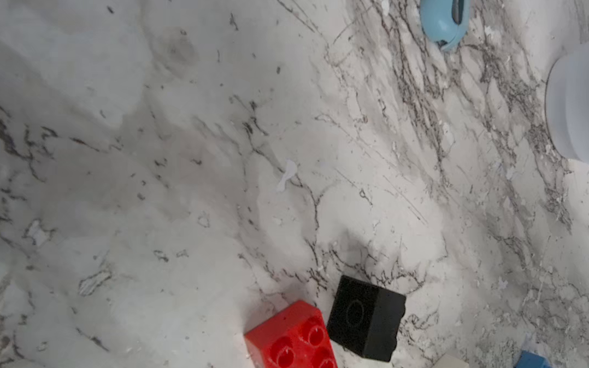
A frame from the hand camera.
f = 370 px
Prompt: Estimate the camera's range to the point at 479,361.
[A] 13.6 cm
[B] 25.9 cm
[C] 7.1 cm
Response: B

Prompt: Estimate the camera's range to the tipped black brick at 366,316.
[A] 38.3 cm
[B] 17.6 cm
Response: B

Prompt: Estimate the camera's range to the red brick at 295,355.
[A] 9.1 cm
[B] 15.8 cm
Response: B

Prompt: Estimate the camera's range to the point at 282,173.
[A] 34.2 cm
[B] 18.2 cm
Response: B

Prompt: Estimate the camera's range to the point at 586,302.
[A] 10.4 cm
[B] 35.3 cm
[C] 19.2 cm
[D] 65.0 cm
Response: B

